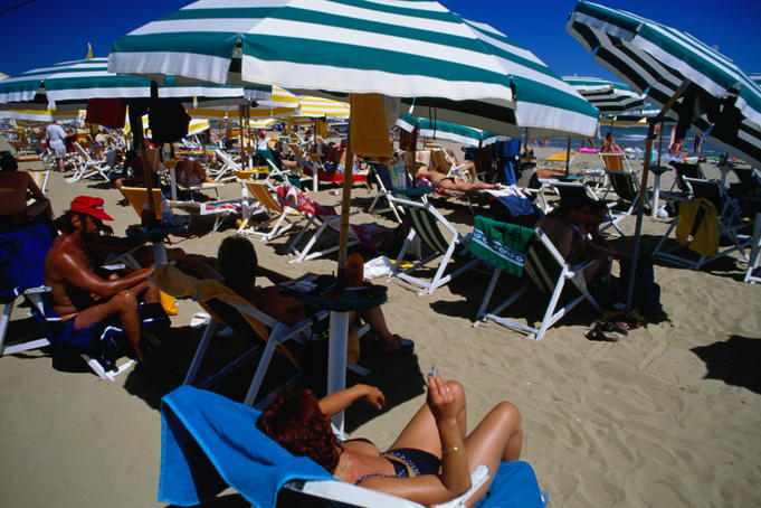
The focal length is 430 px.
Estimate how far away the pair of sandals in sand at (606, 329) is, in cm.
375.4
